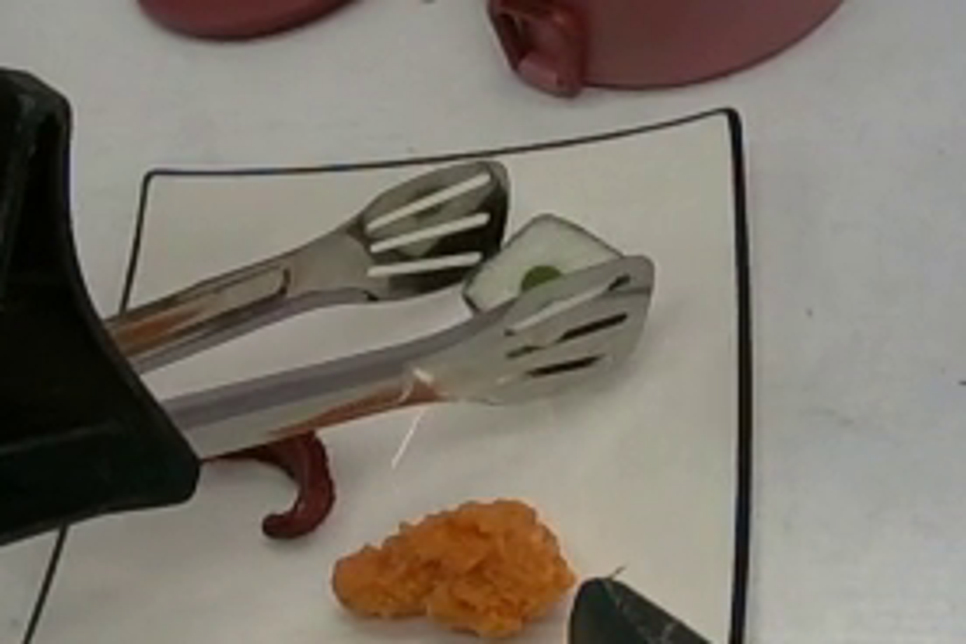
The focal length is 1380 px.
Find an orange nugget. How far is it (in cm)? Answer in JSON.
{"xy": [484, 572], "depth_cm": 36.8}
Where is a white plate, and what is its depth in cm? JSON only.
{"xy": [180, 624], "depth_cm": 42.5}
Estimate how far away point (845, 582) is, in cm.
38.1
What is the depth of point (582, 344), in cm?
41.9
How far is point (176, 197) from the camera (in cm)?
52.1
